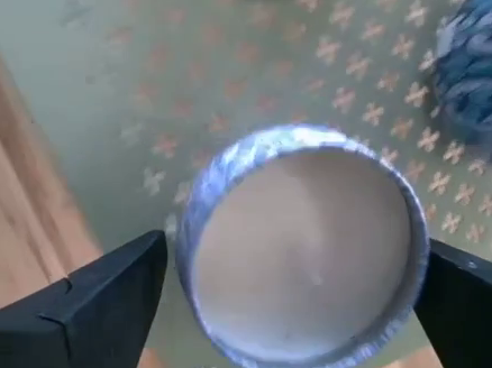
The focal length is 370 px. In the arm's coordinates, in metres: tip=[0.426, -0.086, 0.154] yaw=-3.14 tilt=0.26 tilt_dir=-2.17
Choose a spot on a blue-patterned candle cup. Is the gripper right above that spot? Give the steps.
Blue-patterned candle cup: pixel (303, 241)
Where the gripper would land: (290, 244)
Error right in the image ≈ -0.003 m
Error up in the image ≈ 0.009 m
Image right, in the arm's axes = (cos(yaw), sin(yaw)) = (cos(-3.14), sin(-3.14)) = (-1.000, -0.002)
Image up, in the arm's axes = (-sin(yaw), cos(yaw)) = (0.002, -1.000)
Move = error right * image right + error up * image up = -0.003 * (-1.000, -0.002) + 0.009 * (0.002, -1.000) = (0.003, -0.009) m
New position = tip + move = (0.426, -0.086) + (0.003, -0.009) = (0.429, -0.095) m
Length of the move = sqrt(0.003^2 + (-0.009)^2) = 0.009 m
Lined up (within 0.02 m)? 0.009 < 0.02, so yes
